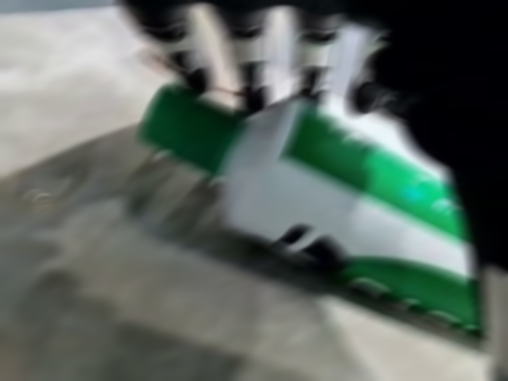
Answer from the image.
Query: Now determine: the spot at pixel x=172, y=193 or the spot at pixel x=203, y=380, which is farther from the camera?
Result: The spot at pixel x=172, y=193
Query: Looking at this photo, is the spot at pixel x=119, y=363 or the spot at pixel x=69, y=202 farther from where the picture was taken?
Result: The spot at pixel x=69, y=202
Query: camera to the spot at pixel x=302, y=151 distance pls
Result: 5.5 in
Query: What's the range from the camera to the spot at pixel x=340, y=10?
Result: 2.6 in
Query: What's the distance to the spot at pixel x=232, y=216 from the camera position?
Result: 5.6 in
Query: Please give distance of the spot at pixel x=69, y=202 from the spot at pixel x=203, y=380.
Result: 2.4 in
